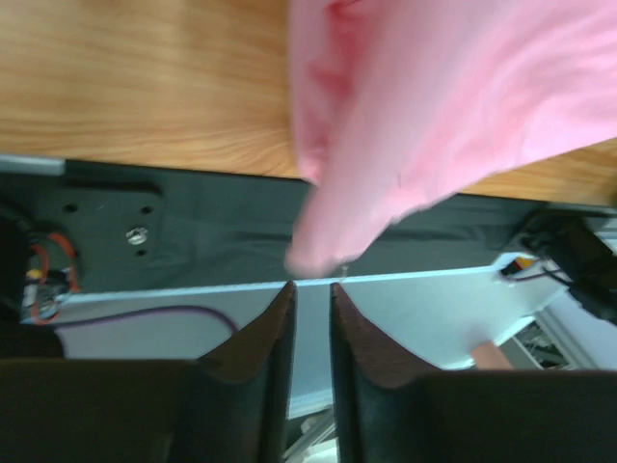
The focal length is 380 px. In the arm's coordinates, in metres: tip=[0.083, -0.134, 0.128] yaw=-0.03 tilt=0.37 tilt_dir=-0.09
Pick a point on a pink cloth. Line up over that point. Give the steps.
Pink cloth: pixel (483, 87)
Spot straight below the gripper: (239, 118)
Offset right in the picture ≈ 0.170 m
Offset up in the picture ≈ -0.008 m (measured in the arm's xy plane; from this camera angle, the point appears above the landing spot)
Picture right, in the arm's axes = (cos(yaw), sin(yaw)) = (cos(-0.03), sin(-0.03)) = (1.000, -0.030)
Picture up, in the arm's axes = (-sin(yaw), cos(yaw)) = (0.030, 1.000)
Move = offset right × picture right + offset up × picture up = 0.170 × (1.000, -0.030) + (-0.008) × (0.030, 1.000) = (0.170, -0.013) m
Target = tip + move = (0.083, -0.134) + (0.170, -0.013) = (0.253, -0.147) m
Length of the move = √(0.170² + (-0.013)²) = 0.170 m
Lined up already (within 0.02 m)? 0.170 ≥ 0.02, so no
